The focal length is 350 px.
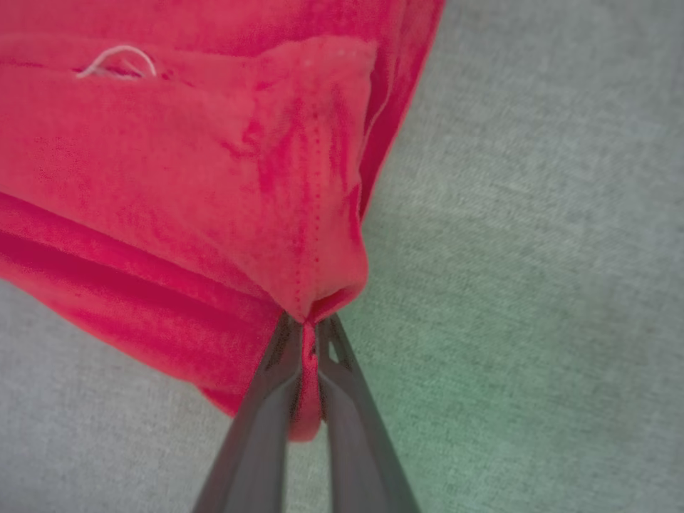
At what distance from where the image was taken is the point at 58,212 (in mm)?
104

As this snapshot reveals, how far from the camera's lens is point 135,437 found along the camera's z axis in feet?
0.372

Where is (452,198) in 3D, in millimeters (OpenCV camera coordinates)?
(30, -16, 103)

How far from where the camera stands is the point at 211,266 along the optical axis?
0.335 ft

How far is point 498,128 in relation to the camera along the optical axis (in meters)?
0.102

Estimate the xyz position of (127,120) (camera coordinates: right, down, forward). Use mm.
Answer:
(-63, -40, 100)

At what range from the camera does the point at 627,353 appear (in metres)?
0.103

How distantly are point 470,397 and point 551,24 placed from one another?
0.105 metres

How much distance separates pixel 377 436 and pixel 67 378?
0.385ft

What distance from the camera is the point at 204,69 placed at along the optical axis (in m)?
0.099

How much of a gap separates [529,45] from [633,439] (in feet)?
0.378

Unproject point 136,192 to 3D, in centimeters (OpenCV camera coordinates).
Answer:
(-6.1, -1.9, 10.1)

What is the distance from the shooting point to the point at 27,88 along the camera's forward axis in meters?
0.100

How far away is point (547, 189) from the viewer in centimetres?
10.2

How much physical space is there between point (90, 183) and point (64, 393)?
0.252 feet

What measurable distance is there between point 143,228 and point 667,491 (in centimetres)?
17.7

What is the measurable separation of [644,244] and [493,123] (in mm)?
53

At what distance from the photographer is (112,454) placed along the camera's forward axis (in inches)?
4.54
